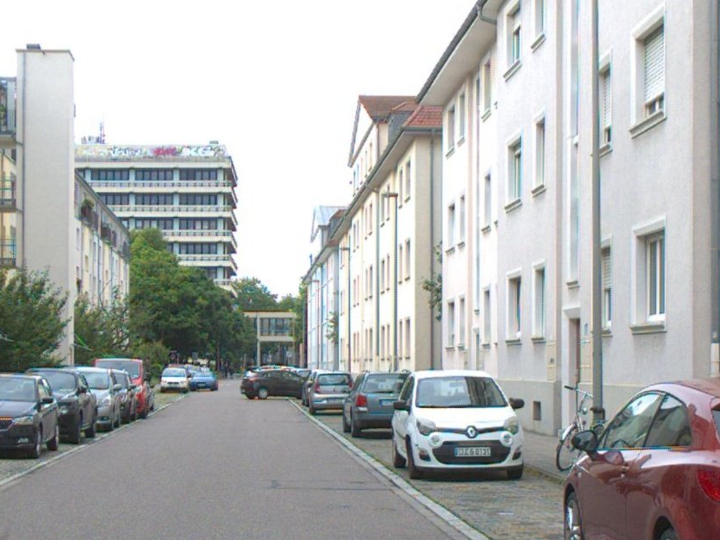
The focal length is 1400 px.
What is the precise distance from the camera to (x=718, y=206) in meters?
20.3

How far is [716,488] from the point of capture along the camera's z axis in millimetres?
7866

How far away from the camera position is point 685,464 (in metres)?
8.07

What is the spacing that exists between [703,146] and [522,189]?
40.5 ft

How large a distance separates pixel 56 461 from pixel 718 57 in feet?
40.4

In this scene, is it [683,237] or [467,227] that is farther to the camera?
[467,227]

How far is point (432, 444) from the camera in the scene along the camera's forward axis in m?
19.5

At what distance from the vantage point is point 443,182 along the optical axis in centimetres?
4850

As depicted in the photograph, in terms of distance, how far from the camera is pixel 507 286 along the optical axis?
34.5m

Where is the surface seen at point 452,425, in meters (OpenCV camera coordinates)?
(1.28, 2.07, 19.53)

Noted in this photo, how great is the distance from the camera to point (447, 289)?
47459 millimetres

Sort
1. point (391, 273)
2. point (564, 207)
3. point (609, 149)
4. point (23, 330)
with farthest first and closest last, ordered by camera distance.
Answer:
point (391, 273) → point (23, 330) → point (564, 207) → point (609, 149)

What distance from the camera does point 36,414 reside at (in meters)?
24.9

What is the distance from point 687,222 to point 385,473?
5.61 metres

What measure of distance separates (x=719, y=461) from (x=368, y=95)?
71021 millimetres

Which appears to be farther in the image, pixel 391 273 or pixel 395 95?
pixel 395 95

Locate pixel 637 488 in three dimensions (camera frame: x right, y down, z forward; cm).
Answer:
(176, 133, 898)

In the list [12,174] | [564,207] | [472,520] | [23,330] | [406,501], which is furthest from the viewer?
[12,174]

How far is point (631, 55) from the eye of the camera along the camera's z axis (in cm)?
2370

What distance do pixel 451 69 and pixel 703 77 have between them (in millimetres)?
23318

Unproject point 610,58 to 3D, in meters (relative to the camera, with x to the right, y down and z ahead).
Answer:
(4.36, -3.51, 25.09)

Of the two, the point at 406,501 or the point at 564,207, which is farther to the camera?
the point at 564,207

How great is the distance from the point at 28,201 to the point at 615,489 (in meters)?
61.8
